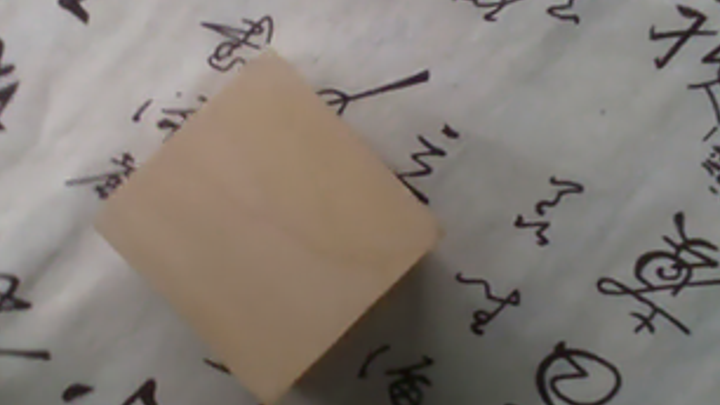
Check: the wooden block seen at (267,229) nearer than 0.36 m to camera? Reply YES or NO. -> YES.
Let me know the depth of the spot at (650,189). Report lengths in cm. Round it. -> About 31 cm.
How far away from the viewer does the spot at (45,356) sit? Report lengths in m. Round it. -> About 0.30 m.
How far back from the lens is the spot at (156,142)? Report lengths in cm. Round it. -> About 30 cm.
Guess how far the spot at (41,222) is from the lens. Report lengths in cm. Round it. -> About 30 cm.
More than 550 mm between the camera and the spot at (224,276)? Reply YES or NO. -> NO.
